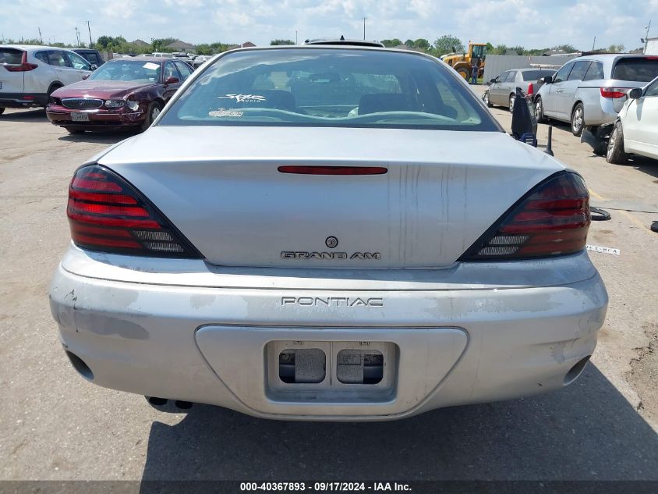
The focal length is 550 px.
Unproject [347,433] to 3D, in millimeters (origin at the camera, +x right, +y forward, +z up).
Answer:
(80, 2377, -811)

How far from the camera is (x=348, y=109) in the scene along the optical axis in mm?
2625

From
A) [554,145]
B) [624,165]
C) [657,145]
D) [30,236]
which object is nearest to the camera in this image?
[30,236]

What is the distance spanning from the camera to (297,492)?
205 cm

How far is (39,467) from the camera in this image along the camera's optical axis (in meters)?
2.14

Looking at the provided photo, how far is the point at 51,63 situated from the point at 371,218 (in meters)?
15.4

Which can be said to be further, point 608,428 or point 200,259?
point 608,428

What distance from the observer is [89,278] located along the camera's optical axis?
5.90ft

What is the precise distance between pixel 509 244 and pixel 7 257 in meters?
4.12

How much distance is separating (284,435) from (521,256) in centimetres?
126

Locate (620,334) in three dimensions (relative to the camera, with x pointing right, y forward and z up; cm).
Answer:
(174, 326, -52)

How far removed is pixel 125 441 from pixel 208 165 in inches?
51.2

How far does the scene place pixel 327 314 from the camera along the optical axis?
1.67m

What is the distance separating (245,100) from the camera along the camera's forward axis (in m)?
2.58

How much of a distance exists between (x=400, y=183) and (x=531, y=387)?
837 mm

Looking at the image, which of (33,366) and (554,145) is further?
(554,145)

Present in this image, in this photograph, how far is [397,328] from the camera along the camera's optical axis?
167 centimetres

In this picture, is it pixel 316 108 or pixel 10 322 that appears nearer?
pixel 316 108

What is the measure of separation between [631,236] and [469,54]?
1564 inches

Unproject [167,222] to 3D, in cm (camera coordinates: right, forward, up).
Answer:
(-53, 177, 8)

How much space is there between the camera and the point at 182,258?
178cm

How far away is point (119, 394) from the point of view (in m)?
2.63

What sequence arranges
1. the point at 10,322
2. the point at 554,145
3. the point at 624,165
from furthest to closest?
1. the point at 554,145
2. the point at 624,165
3. the point at 10,322
